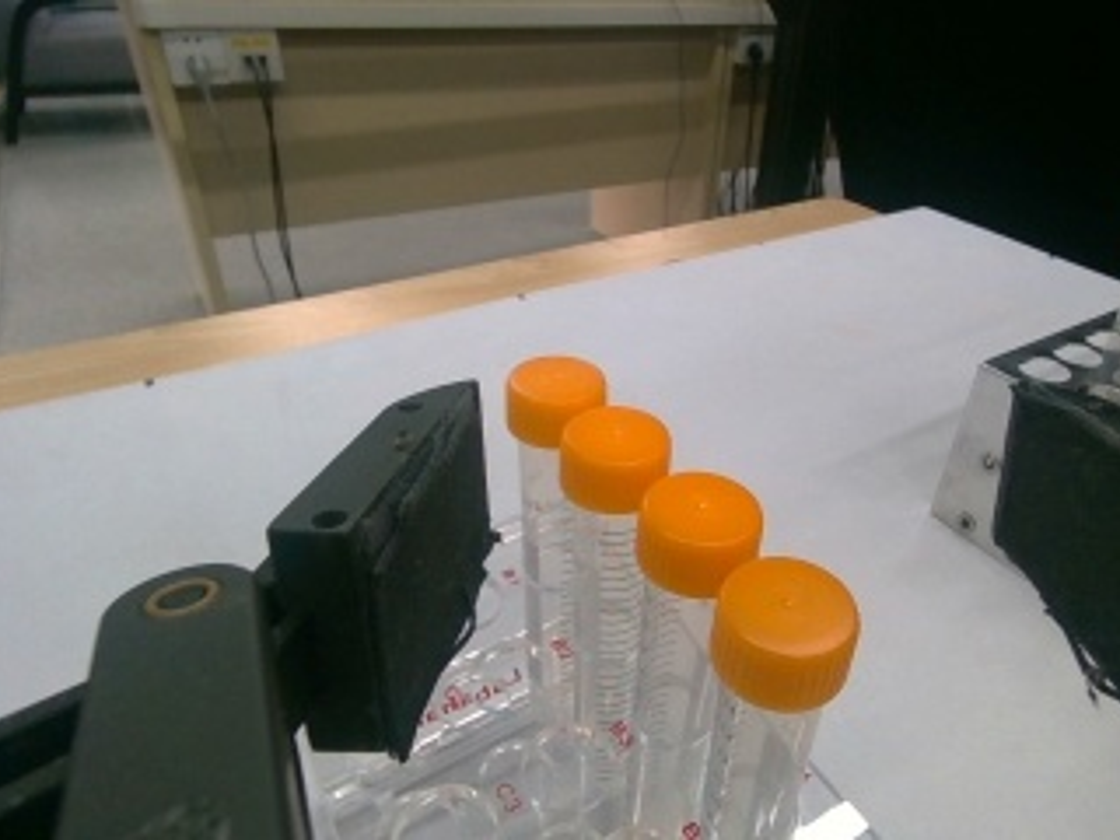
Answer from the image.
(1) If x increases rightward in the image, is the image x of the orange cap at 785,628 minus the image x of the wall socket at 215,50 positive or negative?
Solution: Positive.
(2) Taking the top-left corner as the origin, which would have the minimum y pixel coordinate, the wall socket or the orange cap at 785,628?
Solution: The wall socket.
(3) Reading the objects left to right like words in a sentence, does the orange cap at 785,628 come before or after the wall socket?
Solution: After.
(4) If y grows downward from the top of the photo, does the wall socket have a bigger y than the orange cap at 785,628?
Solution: No.
